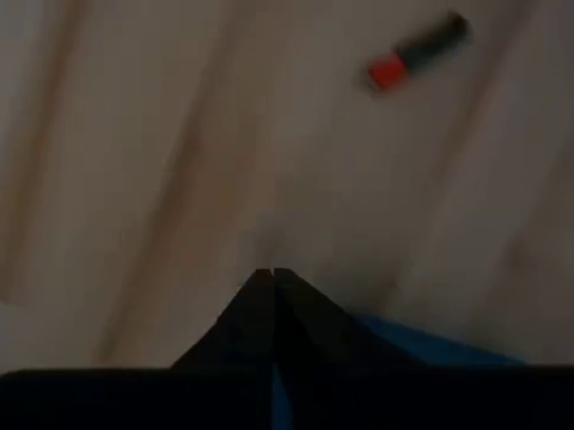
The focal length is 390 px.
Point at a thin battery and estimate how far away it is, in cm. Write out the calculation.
Location: (416, 53)
Edges: (371, 83), (465, 20)
Size in the image = √((465 − 371)² + (83 − 20)²) = 113 px
Actual size ≈ 5.3 cm
Depth = focal length × actual size ÷ size in the image = 390 × 5.3 ÷ 113 = 18.3 cm
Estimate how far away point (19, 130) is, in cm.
20.9
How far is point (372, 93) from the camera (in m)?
0.197
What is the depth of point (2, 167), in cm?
21.2
